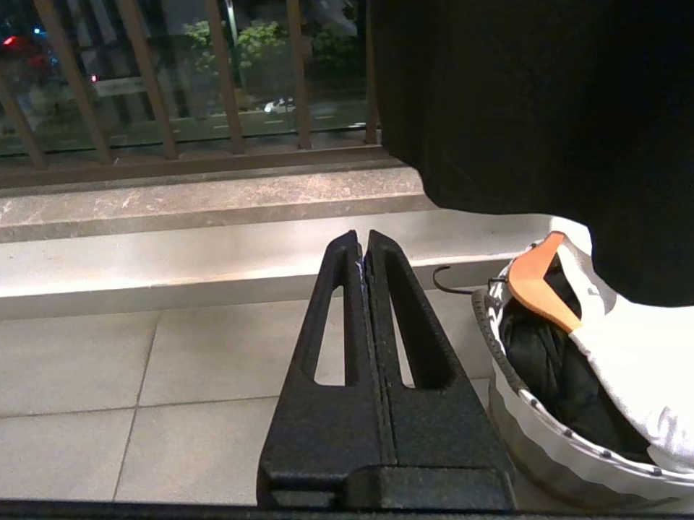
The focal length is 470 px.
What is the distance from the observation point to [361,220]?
93.3cm

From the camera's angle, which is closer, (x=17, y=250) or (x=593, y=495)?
(x=593, y=495)

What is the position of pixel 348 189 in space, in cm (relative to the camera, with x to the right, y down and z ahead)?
(0.4, -13.3, 89.4)

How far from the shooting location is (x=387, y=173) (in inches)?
36.31

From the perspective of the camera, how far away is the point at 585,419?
0.55 metres

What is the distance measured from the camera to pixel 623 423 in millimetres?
544

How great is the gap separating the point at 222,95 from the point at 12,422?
0.71 meters

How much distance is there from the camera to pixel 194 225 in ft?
2.86

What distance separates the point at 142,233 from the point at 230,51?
0.38 metres

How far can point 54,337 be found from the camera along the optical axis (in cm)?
97.6

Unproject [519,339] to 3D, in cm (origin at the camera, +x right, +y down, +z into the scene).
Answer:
(22.1, 10.0, 61.8)

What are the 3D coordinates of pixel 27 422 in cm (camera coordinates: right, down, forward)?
(-59.1, 30.1, 84.7)

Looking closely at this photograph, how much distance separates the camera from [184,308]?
40.43 inches

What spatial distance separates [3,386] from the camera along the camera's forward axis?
2.945ft

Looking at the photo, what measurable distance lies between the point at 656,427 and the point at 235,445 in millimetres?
613

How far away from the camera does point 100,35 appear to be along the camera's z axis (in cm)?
74.8

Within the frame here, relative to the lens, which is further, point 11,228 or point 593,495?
point 11,228

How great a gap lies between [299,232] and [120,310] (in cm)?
44.0

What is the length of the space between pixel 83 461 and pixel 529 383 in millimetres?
735

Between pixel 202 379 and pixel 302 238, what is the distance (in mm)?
337

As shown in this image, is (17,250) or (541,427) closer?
(541,427)
